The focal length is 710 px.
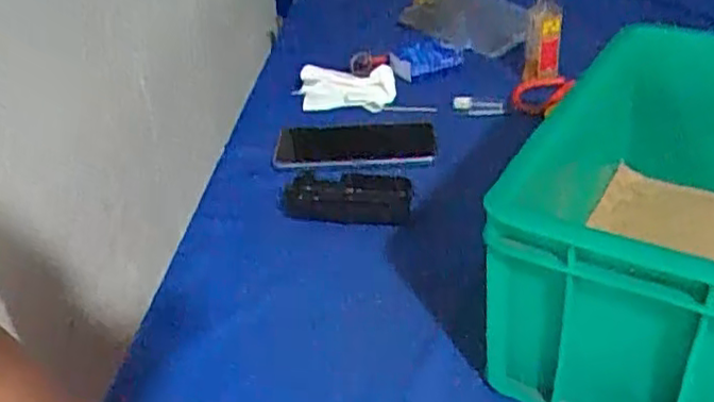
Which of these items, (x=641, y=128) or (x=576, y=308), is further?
(x=641, y=128)

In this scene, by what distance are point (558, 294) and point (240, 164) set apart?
0.353 metres

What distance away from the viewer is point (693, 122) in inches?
23.49

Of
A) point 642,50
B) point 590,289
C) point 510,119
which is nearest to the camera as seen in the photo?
point 590,289

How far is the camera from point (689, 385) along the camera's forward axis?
0.382 meters

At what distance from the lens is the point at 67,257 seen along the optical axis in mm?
937

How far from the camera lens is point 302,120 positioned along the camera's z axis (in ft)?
2.480

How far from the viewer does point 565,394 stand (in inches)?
16.92

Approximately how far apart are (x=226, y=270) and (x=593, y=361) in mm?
341

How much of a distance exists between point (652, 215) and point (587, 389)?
0.226 m

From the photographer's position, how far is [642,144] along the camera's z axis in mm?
611

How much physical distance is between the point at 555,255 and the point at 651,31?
9.91 inches

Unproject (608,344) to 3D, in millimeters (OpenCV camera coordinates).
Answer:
(141, 80, 396)

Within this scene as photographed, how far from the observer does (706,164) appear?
63.2cm

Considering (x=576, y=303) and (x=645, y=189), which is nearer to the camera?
(x=576, y=303)

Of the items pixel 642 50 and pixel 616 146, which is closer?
pixel 642 50

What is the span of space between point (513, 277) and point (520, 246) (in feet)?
0.086

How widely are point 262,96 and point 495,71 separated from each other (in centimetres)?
30.9

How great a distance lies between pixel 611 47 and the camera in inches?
21.51

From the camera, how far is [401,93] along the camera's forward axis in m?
0.746

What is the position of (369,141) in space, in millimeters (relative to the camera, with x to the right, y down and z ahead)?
(13, -63, 757)

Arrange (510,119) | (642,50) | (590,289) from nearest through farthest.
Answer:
(590,289), (642,50), (510,119)

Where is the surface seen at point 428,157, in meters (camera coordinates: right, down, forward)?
(0.068, -0.041, 0.674)
